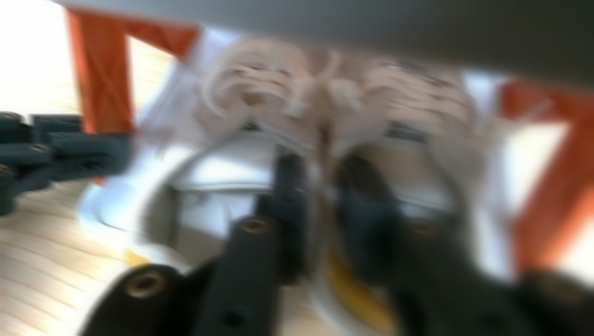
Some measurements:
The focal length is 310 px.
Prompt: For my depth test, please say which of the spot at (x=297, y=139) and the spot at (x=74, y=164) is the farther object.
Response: spot at (x=74, y=164)

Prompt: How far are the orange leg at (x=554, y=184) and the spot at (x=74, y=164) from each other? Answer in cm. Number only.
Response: 23.0

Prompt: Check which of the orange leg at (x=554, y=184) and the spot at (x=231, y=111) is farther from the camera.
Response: orange leg at (x=554, y=184)

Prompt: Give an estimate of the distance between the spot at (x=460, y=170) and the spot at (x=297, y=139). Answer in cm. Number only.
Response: 5.4

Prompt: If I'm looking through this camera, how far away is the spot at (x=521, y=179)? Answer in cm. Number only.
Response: 19.4

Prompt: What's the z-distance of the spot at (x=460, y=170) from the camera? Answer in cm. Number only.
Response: 9.8

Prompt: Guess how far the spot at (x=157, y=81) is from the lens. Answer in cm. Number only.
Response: 22.9

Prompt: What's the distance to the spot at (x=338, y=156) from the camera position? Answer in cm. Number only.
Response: 10.7

